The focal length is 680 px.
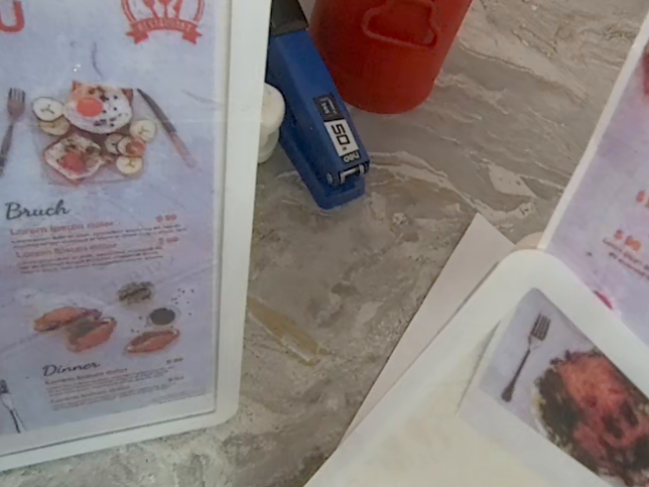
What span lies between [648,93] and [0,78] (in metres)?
0.160

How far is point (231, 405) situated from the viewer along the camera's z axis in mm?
325

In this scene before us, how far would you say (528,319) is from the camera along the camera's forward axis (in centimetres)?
16.9

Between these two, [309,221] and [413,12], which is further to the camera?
[309,221]

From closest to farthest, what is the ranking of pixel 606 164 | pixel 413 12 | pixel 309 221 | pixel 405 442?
pixel 606 164, pixel 405 442, pixel 413 12, pixel 309 221

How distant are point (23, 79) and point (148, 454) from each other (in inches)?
7.30

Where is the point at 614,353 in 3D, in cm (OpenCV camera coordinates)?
(7.2, 2.6, 15.7)

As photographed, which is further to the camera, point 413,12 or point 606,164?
point 413,12

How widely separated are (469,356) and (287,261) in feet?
0.678

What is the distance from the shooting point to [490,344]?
178 mm

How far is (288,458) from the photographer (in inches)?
13.16

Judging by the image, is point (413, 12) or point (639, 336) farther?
point (413, 12)

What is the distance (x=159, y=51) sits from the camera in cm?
19.5

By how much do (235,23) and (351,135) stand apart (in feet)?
0.630

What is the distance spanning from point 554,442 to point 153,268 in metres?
0.147

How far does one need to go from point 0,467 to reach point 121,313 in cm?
9.9

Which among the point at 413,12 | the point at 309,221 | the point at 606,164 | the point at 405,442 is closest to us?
the point at 606,164

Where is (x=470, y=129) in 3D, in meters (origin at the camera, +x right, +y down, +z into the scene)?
(0.101, -0.072, 0.452)

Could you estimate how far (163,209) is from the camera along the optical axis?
233mm

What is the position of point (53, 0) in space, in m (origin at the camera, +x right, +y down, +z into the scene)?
(-0.063, -0.055, 0.180)

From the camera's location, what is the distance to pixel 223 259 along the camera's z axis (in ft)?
0.843

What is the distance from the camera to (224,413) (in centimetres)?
32.9

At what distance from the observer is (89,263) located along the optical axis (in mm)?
242
